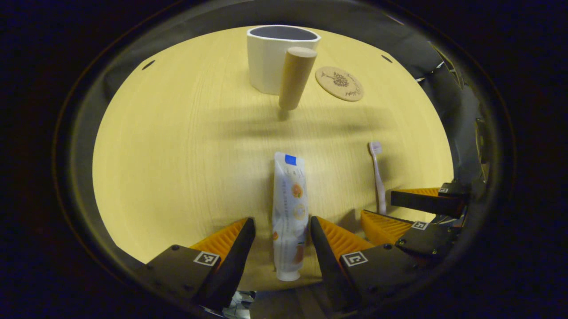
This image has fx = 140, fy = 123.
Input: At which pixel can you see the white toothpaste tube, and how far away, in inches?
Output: (289, 212), 4.9 inches
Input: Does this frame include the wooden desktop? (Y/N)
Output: Y
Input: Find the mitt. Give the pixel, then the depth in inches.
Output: not in this picture
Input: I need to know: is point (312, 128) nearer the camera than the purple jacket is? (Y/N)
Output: not in the image
